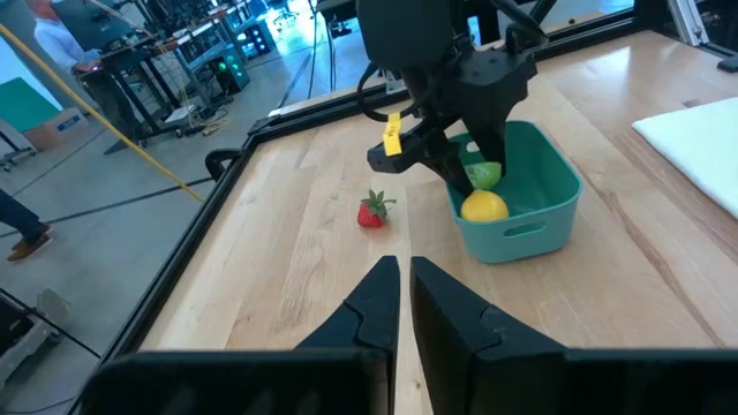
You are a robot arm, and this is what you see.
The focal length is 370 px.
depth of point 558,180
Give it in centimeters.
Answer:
Estimated at 33.4 centimeters.
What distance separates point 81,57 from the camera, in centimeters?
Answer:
It's 332.5 centimeters away.
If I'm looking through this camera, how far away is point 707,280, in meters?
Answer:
It's 0.257 meters away.
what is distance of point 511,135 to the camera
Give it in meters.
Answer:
It's 0.390 meters away.
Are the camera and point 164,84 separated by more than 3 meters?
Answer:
Yes
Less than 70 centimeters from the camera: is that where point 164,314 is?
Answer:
Yes
